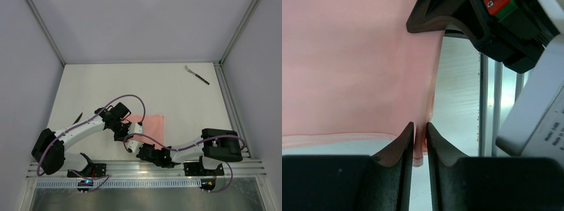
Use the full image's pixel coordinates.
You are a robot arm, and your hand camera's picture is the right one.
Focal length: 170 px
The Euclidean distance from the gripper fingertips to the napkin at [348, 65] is 4.0 inches.
